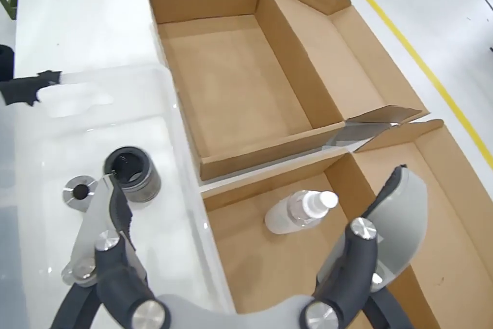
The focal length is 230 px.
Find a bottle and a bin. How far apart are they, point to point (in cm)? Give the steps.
Bottle: pixel (300, 211), depth ≈ 22.0 cm
Bin: pixel (6, 204), depth ≈ 23.4 cm
Difference across the image ≈ 30.9 cm
Depth difference = 23.4 - 22.0 = 1.4 cm
Total distance = √(difference across the image² + depth difference²) = √(30.9² + 1.4²) = 30.9 cm
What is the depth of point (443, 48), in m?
1.648
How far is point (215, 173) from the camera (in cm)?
30.6
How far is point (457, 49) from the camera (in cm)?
168.8
